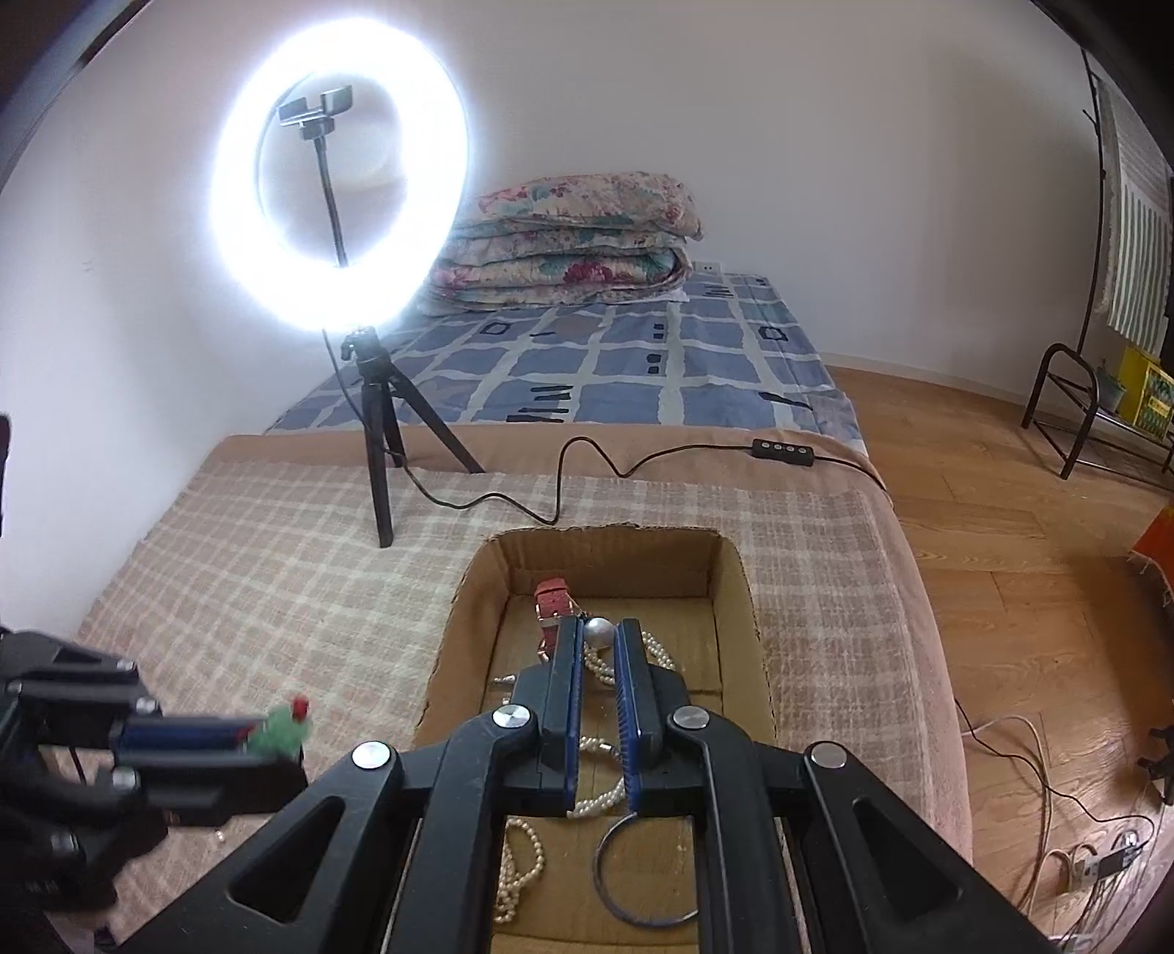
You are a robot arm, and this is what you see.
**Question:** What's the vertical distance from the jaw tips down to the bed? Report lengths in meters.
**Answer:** 0.154 metres

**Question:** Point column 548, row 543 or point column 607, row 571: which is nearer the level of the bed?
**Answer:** point column 607, row 571

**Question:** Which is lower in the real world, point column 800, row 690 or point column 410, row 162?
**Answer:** point column 800, row 690

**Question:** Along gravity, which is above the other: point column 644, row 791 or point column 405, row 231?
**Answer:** point column 405, row 231

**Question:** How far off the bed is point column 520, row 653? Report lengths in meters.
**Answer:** 0.000 metres

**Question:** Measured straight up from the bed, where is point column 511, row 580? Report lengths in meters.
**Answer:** 0.016 metres

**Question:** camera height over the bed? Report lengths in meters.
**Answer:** 0.264 metres

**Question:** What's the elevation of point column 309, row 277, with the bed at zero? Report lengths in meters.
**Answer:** 0.252 metres

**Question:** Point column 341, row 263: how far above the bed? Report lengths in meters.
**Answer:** 0.254 metres

